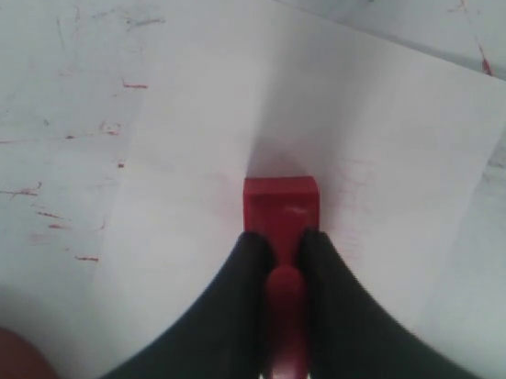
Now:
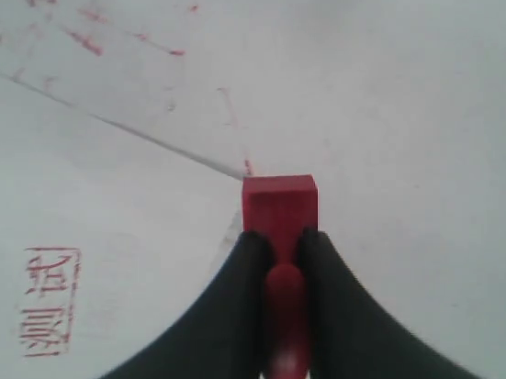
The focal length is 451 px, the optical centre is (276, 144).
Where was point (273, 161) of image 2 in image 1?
out of view
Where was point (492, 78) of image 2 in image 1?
out of view
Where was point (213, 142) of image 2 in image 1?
[434, 40]
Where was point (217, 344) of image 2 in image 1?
on the gripper
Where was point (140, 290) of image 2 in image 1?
[351, 238]
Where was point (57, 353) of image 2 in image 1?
hidden
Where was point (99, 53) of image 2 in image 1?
out of view
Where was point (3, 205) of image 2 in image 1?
[186, 149]
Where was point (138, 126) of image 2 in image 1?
[329, 31]
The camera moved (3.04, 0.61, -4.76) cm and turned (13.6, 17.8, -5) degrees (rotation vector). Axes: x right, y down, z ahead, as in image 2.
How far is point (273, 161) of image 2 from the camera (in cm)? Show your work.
Match in image 1: out of view, so can't triangulate
Depth by eye ≈ 20.2 cm
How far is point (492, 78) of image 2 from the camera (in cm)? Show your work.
Match in image 1: out of view, so can't triangulate
Depth by eye ≈ 24.1 cm
